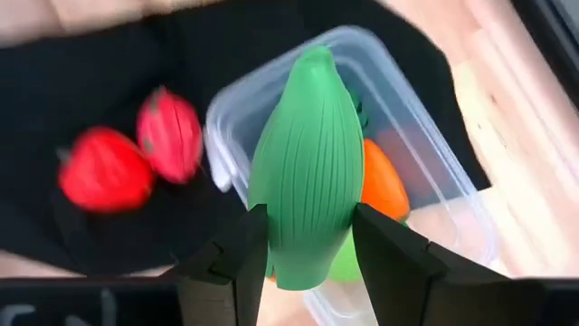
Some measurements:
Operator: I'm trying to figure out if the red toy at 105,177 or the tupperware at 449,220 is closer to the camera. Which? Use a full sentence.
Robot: Comparing how far the red toy at 105,177 and the tupperware at 449,220 are from the camera, the nearer is the red toy.
